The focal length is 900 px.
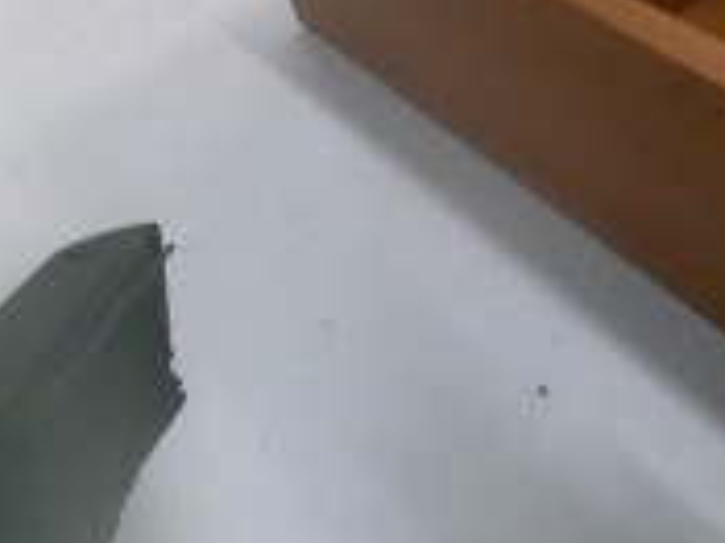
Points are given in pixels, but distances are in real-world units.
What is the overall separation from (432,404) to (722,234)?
0.177 ft

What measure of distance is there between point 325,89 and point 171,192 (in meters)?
0.04

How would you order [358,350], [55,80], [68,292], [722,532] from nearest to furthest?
1. [68,292]
2. [722,532]
3. [358,350]
4. [55,80]

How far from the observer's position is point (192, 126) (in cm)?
20.7

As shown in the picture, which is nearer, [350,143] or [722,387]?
[722,387]

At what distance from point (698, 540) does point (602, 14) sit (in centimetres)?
7.7

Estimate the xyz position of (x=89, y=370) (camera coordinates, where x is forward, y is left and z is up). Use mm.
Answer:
(75, 22, -8)

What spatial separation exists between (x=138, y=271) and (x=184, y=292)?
9.3 centimetres

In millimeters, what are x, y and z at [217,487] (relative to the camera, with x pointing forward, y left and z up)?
(150, 23, -35)

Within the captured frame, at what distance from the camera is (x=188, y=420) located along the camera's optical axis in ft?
0.52

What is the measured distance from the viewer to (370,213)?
180 mm

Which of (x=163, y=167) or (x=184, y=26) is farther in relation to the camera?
(x=184, y=26)

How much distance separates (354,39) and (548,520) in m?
0.11

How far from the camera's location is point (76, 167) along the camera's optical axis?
0.21m

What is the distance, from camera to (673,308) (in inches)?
6.06

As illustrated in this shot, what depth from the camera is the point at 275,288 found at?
6.83 inches

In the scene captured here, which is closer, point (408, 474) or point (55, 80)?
point (408, 474)

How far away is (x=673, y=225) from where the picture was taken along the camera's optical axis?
0.14 metres

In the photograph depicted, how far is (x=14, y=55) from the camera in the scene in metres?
0.24

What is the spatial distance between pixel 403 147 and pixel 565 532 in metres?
0.09

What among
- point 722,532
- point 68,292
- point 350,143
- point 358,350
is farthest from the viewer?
point 350,143

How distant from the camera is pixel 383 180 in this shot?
7.31 inches

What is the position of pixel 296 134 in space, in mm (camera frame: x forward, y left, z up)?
(199, 15, 30)
